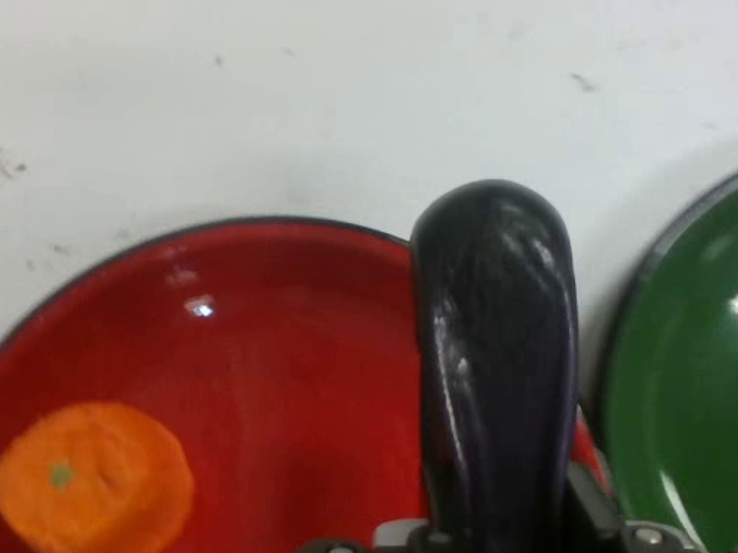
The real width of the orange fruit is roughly 0.060 m.
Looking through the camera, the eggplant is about 0.165 m away.
